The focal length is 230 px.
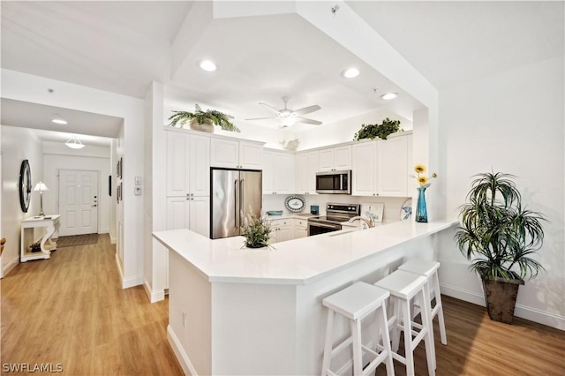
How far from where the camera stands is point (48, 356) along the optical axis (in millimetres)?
1922

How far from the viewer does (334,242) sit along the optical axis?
6.16 feet

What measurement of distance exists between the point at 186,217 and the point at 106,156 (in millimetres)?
6075

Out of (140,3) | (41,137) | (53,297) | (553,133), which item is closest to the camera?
(140,3)

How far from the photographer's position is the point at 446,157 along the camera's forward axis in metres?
3.12

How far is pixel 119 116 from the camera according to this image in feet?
10.6

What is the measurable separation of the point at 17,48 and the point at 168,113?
1761 mm

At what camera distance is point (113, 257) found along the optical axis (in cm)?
484

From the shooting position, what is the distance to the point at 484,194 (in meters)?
2.55

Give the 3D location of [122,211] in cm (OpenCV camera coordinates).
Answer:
(-243, 35, 354)

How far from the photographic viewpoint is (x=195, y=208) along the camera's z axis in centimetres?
334

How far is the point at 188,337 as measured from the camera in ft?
5.59

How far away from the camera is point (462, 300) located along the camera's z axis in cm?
296

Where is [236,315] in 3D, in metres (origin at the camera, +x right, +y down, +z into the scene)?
(-0.27, 0.73, 1.34)

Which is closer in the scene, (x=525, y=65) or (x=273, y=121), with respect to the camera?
(x=525, y=65)

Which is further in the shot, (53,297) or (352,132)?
(352,132)

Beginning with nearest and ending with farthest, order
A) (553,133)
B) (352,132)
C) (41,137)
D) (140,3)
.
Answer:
(140,3) < (553,133) < (352,132) < (41,137)

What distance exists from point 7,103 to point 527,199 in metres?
5.88

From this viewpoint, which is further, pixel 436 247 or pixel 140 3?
pixel 436 247

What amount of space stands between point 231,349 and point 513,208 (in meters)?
3.23

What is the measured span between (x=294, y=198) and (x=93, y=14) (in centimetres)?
419

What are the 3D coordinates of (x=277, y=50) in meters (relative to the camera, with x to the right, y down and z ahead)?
(-0.04, -1.05, 1.78)

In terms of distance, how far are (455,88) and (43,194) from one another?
9670 mm
